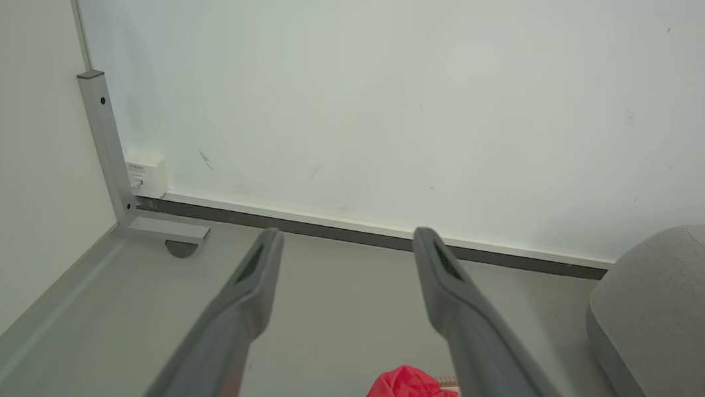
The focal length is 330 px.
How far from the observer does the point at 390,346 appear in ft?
2.058

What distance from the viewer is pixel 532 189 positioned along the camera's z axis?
2.563ft

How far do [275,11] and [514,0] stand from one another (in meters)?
0.435

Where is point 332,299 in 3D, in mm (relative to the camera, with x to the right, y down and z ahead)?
(-45, 222, 701)

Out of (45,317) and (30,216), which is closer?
(30,216)

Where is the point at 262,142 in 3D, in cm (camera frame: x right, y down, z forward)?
(-20.9, -12.8, 74.5)

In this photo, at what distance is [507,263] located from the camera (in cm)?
89.2

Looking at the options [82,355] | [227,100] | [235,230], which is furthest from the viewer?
[235,230]

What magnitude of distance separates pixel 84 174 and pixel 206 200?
0.286m

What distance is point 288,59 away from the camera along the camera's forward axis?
65.3cm

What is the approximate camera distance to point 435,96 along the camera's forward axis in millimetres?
680

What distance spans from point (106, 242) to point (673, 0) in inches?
46.34

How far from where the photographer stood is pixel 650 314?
0.524 metres

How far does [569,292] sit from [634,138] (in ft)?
1.339

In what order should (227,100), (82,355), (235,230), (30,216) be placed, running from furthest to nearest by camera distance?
(235,230), (227,100), (82,355), (30,216)

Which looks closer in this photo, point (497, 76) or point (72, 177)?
point (72, 177)

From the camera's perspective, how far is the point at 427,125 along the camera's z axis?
711 mm

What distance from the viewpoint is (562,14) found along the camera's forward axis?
0.597 meters

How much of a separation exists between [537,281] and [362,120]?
636 mm

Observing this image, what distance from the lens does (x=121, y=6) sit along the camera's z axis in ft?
1.994

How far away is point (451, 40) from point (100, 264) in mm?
858

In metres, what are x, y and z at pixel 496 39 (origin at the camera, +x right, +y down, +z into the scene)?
(0.271, -0.299, 0.623)

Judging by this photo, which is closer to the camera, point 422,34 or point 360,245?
point 422,34
